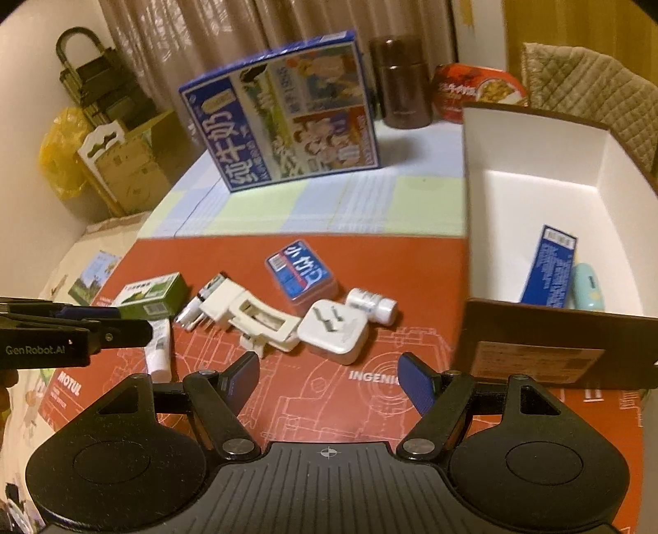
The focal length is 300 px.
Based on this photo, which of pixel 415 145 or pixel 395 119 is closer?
pixel 415 145

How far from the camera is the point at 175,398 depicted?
0.267ft

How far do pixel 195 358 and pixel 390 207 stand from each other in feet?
1.033

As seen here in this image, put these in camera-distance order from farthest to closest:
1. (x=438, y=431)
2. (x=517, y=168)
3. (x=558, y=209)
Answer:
(x=517, y=168) → (x=558, y=209) → (x=438, y=431)

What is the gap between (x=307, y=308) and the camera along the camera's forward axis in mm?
321

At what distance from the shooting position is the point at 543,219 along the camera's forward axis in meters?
0.329

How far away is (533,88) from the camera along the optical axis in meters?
0.434

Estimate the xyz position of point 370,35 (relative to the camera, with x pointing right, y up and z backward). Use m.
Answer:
(0.194, 1.140, -1.063)

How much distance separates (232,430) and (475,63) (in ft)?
3.776

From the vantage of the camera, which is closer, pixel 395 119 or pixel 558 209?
pixel 558 209

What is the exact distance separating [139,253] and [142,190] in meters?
0.883

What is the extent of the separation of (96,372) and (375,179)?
1.681 feet

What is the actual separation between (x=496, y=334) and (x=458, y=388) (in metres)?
0.115

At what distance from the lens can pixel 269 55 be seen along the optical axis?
33.3 cm

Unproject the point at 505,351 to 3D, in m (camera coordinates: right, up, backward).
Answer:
(0.123, -0.047, -0.186)

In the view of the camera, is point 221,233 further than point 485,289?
Yes

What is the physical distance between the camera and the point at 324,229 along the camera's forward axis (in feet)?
1.341

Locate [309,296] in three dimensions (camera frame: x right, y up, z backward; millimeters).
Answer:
(-19, -12, -314)

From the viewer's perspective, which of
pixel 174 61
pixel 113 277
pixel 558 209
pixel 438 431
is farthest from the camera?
pixel 174 61

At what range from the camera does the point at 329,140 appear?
0.438 metres

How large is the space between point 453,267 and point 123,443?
0.334m

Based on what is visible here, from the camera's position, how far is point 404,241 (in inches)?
14.35

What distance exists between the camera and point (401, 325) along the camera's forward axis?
11.59 inches
